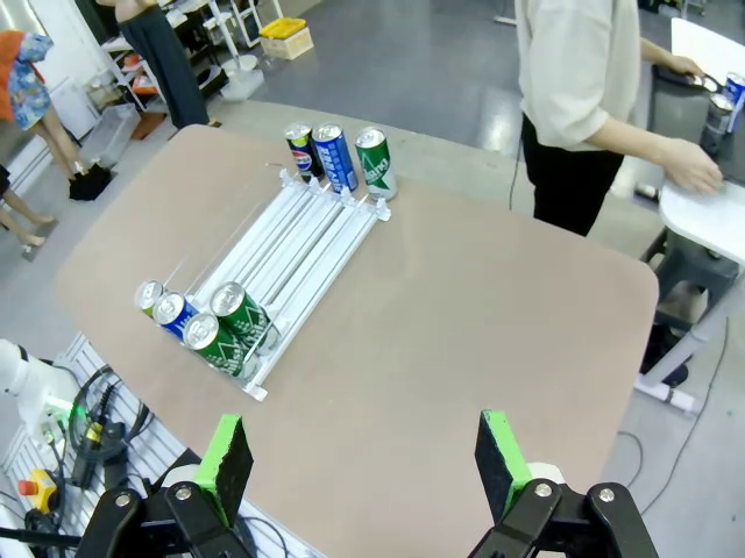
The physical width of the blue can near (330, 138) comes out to 2.0 inches.
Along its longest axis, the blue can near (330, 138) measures 4.6 inches.
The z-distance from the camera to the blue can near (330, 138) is 26.1 inches.
